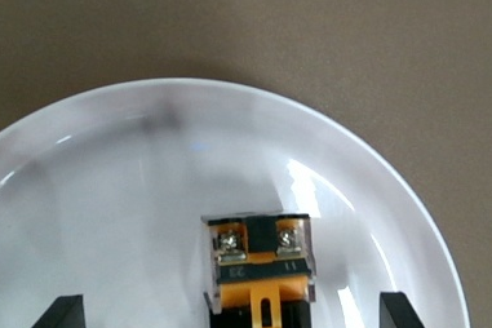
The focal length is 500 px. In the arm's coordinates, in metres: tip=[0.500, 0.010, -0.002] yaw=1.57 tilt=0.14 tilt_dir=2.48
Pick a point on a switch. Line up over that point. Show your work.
Switch: at (260, 293)
Going straight down, the gripper lands at: (232, 302)
Gap right in the picture ≈ 0.006 m
Gap up in the picture ≈ 0.015 m
Picture right, in the arm's axes = (cos(yaw), sin(yaw)) = (cos(1.57), sin(1.57)) = (0.001, 1.000)
Picture up, in the arm's axes = (-sin(yaw), cos(yaw)) = (-1.000, 0.001)
Move = gap right × picture right + gap up × picture up = 0.006 × (0.001, 1.000) + 0.015 × (-1.000, 0.001) = (-0.015, 0.006) m
Goal = tip + move = (0.500, 0.010) + (-0.015, 0.006) = (0.485, 0.016) m
Distance to move = √((-0.015)² + 0.006²) = 0.016 m
Lined up to begin with (within 0.02 m)? 0.016 < 0.02, so yes
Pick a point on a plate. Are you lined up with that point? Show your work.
Plate: at (44, 224)
Going straight down, the gripper lands at: (232, 302)
Gap right in the picture ≈ -0.059 m
Gap up in the picture ≈ 0.028 m
Picture right, in the arm's axes = (cos(yaw), sin(yaw)) = (cos(1.57), sin(1.57)) = (0.001, 1.000)
Picture up, in the arm's axes = (-sin(yaw), cos(yaw)) = (-1.000, 0.001)
Move = gap right × picture right + gap up × picture up = -0.059 × (0.001, 1.000) + 0.028 × (-1.000, 0.001) = (-0.028, -0.059) m
Goal = tip + move = (0.500, 0.010) + (-0.028, -0.059) = (0.472, -0.049) m
Distance to move = √((-0.028)² + (-0.059)²) = 0.065 m
Lined up (within 0.02 m)? 0.065 ≥ 0.02, so no
